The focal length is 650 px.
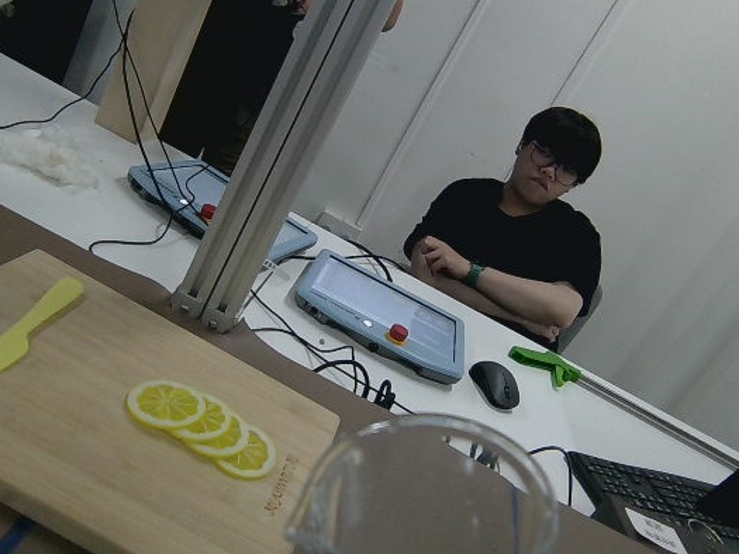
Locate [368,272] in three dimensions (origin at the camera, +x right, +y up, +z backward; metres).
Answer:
(-0.003, 0.009, -1.186)

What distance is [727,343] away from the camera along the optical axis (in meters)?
2.301

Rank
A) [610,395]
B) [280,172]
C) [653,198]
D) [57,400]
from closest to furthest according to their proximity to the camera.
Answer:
[57,400]
[280,172]
[610,395]
[653,198]

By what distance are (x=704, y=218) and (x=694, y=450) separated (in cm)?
140.1

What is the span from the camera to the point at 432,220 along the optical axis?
1.689 metres

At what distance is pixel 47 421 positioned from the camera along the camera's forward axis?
451 millimetres

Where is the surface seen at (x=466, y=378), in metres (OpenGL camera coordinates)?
(0.162, -0.170, -1.093)

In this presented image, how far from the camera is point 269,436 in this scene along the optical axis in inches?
21.52

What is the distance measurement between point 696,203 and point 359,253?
1670 millimetres

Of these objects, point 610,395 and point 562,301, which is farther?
point 562,301

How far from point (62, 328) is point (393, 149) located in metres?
2.058

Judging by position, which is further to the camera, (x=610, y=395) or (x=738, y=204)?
(x=738, y=204)

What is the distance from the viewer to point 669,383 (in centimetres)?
247.7

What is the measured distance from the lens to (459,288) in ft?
5.045

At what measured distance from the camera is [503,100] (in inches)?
93.96

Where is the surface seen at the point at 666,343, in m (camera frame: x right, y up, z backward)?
(1.182, -0.265, -2.606)

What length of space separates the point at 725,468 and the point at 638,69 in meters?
1.514

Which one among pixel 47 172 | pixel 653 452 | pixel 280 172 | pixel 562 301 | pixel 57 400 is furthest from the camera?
pixel 562 301

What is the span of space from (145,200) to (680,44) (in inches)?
78.49

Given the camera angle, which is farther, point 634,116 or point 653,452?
point 634,116

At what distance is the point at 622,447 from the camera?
115.7cm

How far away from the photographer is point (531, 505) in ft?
0.535

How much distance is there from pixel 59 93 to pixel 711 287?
7.649 ft
